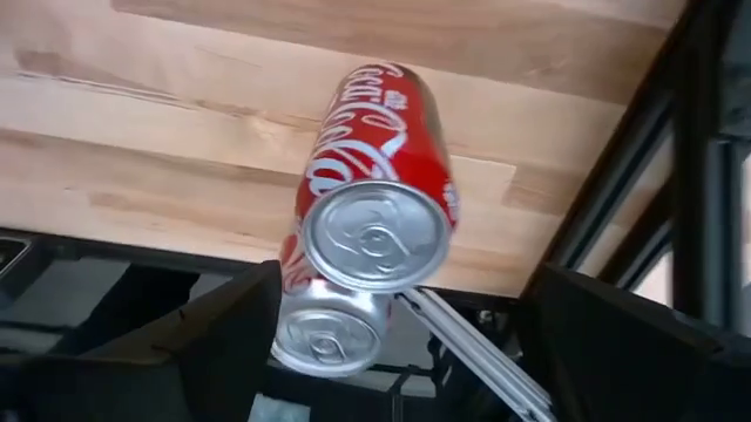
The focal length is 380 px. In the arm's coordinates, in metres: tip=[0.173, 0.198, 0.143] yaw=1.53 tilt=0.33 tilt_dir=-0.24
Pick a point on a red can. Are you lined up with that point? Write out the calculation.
Red can: at (381, 176)
Where the gripper would land: (418, 207)
Offset right in the image ≈ -0.012 m
Offset up in the image ≈ 0.011 m
Image right, in the arm's axes = (cos(yaw), sin(yaw)) = (cos(1.53), sin(1.53)) = (0.041, 0.999)
Image up, in the arm's axes = (-sin(yaw), cos(yaw)) = (-0.999, 0.041)
Move = offset right × image right + offset up × image up = -0.012 × (0.041, 0.999) + 0.011 × (-0.999, 0.041) = (-0.011, -0.012) m
Goal = tip + move = (0.173, 0.198) + (-0.011, -0.012) = (0.162, 0.186) m
Distance to move = √((-0.011)² + (-0.012)²) = 0.016 m
Lined up (within 0.02 m)? 0.016 < 0.02, so yes
